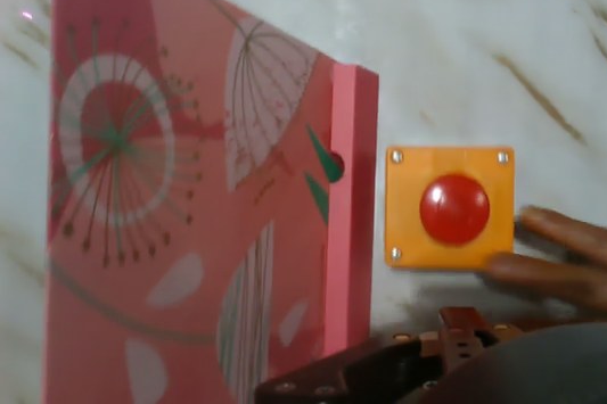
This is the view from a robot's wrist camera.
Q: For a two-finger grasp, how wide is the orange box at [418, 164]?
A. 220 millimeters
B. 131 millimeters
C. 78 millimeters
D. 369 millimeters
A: C.
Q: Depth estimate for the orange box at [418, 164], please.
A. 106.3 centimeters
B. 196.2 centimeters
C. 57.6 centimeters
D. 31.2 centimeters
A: D.
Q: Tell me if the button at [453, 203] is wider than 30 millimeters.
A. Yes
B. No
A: A.
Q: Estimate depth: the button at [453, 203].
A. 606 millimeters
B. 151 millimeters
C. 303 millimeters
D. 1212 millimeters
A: C.
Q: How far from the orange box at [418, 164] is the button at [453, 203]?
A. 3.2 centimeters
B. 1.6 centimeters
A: A.
